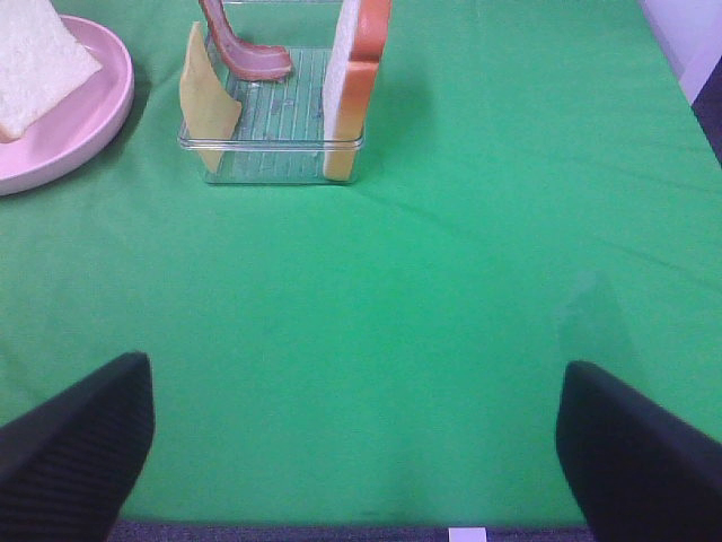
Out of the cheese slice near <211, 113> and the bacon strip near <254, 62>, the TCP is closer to the cheese slice.
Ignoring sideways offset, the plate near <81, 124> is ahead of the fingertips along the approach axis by 37.7 cm.
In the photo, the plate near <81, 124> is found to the left of the gripper.
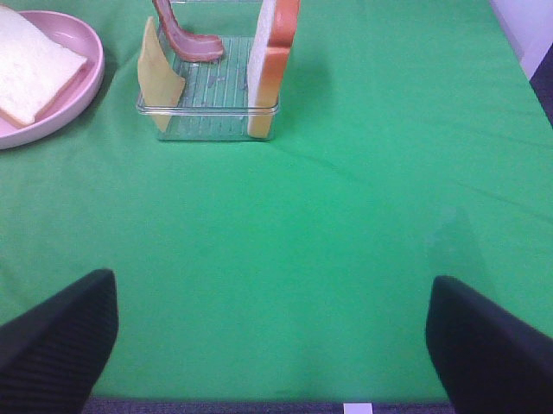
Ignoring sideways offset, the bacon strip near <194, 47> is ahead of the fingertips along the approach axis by 43.3 cm.
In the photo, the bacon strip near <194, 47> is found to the left of the gripper.
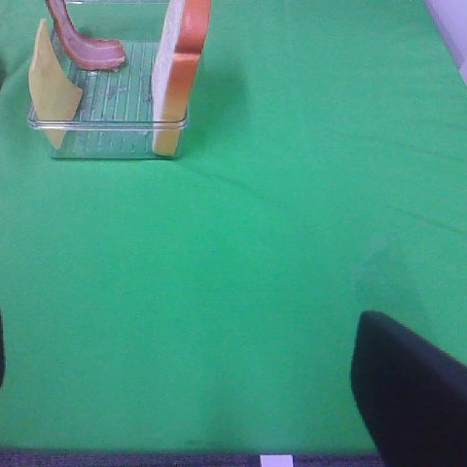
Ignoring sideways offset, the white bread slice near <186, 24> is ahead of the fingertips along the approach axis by 26.6 cm.
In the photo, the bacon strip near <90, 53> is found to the left of the gripper.
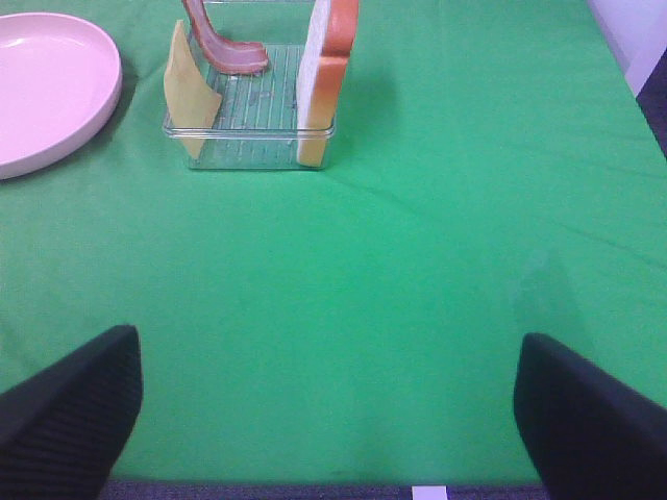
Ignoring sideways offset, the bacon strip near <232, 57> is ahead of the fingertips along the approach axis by 43.3 cm.
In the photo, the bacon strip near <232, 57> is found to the left of the gripper.
